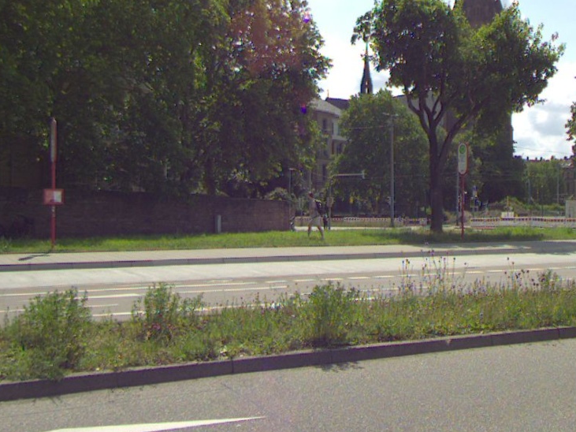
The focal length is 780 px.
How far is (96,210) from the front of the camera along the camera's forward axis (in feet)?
130

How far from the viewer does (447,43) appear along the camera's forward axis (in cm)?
3352

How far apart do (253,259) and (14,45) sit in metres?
15.7

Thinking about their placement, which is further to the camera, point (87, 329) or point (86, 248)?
point (86, 248)

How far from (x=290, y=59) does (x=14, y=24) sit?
20042 mm

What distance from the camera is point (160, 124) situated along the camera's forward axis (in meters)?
38.0

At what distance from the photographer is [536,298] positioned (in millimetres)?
9452

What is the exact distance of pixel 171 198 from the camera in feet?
148

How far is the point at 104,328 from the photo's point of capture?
24.0 ft

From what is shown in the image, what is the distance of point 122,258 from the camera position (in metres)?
19.9

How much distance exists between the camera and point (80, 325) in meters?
7.79

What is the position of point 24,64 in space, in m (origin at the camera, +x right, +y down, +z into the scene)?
(-10.04, -5.56, 29.66)

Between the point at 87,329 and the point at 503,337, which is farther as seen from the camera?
the point at 503,337

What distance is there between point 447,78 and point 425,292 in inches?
987

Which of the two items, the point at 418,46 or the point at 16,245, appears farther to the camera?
the point at 418,46

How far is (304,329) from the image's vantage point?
7508 millimetres

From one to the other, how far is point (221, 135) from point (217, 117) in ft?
8.60

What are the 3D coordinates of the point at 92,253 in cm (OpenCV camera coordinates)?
(-501, 92, 2002)

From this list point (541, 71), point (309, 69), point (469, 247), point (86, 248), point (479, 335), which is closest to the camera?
point (479, 335)

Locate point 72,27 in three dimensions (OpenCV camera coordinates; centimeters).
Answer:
(-917, -768, 3303)

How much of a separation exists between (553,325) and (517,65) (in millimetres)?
26880

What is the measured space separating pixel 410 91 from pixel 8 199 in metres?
18.9

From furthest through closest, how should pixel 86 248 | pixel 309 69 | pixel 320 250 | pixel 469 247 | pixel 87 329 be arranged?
pixel 309 69 → pixel 469 247 → pixel 320 250 → pixel 86 248 → pixel 87 329
